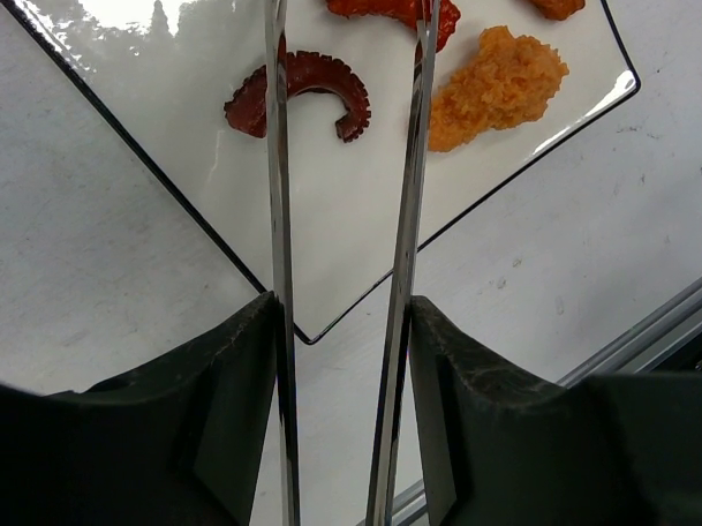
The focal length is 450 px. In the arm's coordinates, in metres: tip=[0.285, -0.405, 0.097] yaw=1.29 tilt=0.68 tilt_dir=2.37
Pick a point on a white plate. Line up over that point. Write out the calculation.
White plate: pixel (163, 44)
Going straight down, the gripper lands at: (296, 247)
Offset right in the image ≈ -0.048 m
Offset up in the image ≈ 0.086 m
Image right, in the arm's axes = (cos(yaw), sin(yaw)) = (cos(1.29), sin(1.29)) = (0.277, 0.961)
Image up, in the arm's axes = (-sin(yaw), cos(yaw)) = (-0.961, 0.277)
Move = offset right × image right + offset up × image up = -0.048 × (0.277, 0.961) + 0.086 × (-0.961, 0.277) = (-0.096, -0.022) m
Goal = tip + move = (0.285, -0.405) + (-0.096, -0.022) = (0.189, -0.427) m
Distance to move = √((-0.096)² + (-0.022)²) = 0.098 m
Already lined up (within 0.02 m)? 0.098 ≥ 0.02, so no
